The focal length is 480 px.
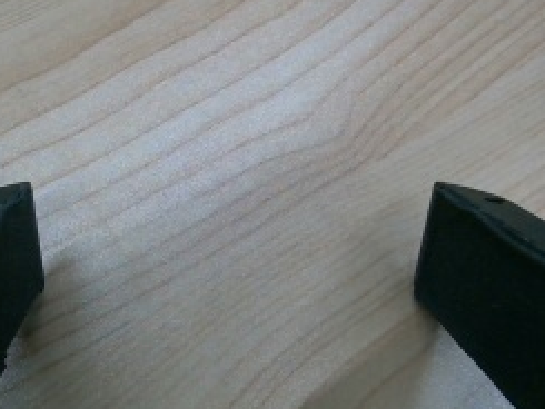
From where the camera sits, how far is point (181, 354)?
96mm

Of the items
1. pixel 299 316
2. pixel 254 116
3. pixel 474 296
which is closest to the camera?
pixel 474 296

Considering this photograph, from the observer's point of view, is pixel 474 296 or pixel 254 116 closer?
pixel 474 296

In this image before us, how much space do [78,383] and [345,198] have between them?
0.072 metres

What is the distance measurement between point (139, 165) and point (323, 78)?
55mm

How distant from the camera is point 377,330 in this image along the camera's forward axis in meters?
0.105

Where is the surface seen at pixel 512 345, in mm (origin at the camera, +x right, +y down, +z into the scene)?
(34, 20, 74)

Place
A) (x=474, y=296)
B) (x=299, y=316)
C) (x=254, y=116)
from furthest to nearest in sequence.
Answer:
(x=254, y=116)
(x=299, y=316)
(x=474, y=296)

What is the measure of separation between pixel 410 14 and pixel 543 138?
5.0 centimetres

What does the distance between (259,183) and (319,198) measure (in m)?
0.015

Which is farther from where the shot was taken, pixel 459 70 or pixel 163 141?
pixel 459 70

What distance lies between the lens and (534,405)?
70 mm

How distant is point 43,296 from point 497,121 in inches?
4.72

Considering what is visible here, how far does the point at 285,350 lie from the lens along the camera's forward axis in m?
0.100

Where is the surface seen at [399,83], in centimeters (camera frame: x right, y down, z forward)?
(3.3, -3.2, 13.6)

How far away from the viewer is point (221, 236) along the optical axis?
0.109 meters

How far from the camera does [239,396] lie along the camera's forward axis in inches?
3.73

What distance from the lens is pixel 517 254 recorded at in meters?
0.073

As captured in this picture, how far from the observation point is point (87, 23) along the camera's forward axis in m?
0.130

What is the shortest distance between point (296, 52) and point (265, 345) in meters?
0.080

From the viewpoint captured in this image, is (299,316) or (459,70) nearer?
(299,316)

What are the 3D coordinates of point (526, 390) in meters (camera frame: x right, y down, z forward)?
(0.035, 0.026, 0.071)

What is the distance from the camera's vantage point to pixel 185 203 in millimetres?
111
